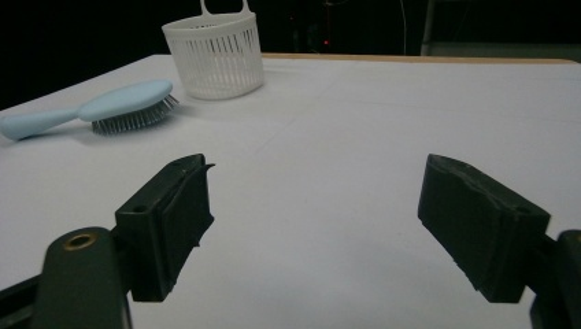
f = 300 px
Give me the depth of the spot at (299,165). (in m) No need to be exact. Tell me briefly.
In this image, the depth of the spot at (299,165) is roughly 0.26 m.
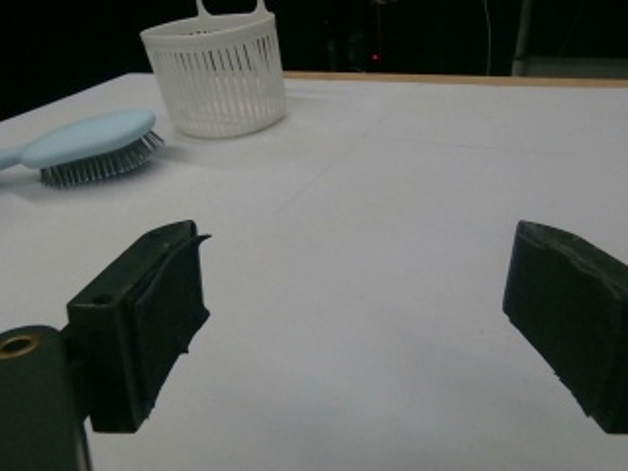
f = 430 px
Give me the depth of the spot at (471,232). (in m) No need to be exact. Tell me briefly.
In this image, the depth of the spot at (471,232) is roughly 0.24 m.
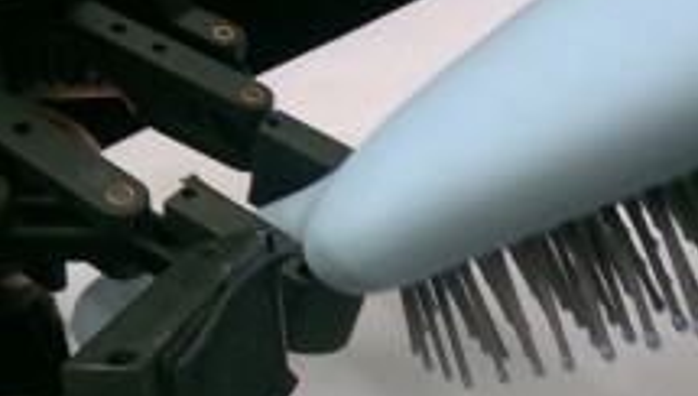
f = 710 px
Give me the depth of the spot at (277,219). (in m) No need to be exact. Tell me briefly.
In this image, the depth of the spot at (277,219) is roughly 0.14 m.
